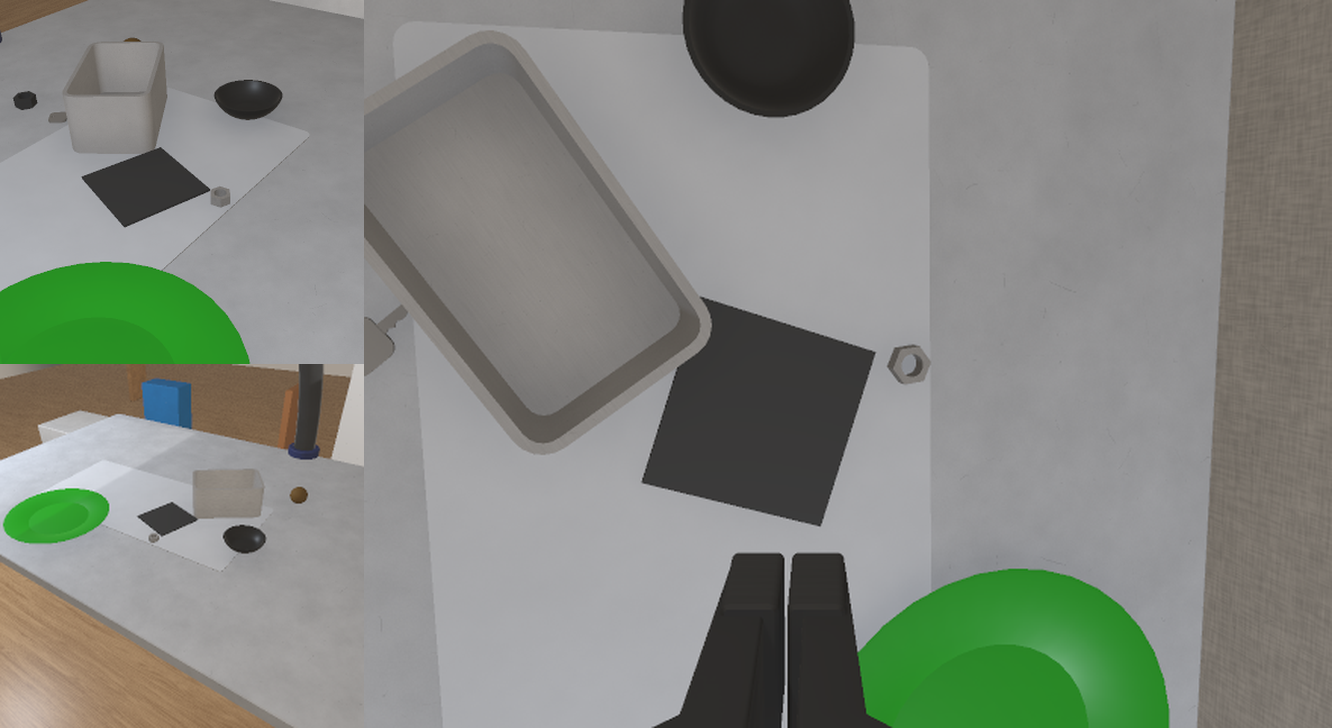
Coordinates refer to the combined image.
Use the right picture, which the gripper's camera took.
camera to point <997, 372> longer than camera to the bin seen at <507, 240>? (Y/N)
Y
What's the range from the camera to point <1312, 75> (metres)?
0.80 metres
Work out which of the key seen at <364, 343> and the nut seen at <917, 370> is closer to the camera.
the key
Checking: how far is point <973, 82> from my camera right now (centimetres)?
52 centimetres
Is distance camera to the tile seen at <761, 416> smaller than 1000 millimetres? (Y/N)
Y
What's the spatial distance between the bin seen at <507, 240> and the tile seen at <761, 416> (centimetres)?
15 centimetres
